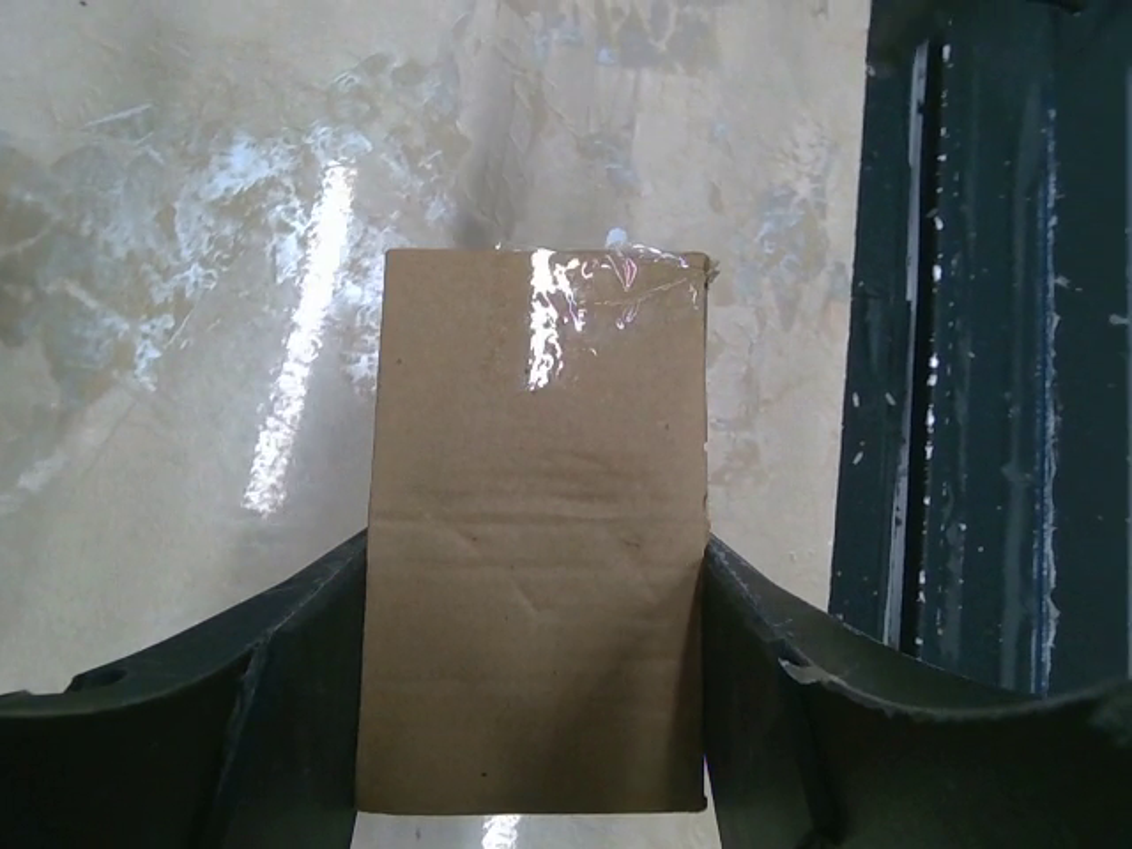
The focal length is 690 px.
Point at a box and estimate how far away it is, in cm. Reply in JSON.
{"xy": [540, 499], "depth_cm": 12.4}
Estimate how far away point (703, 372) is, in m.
0.131
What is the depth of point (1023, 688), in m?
0.286
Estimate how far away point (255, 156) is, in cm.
22.9
